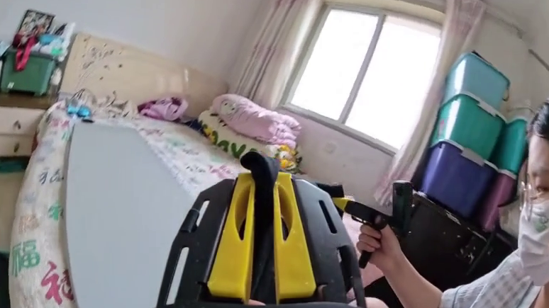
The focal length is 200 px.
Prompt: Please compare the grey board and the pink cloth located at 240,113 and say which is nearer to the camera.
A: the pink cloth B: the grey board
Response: B: the grey board

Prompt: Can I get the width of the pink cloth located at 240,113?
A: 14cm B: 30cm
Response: B: 30cm

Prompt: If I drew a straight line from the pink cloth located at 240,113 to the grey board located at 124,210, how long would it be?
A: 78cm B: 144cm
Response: B: 144cm

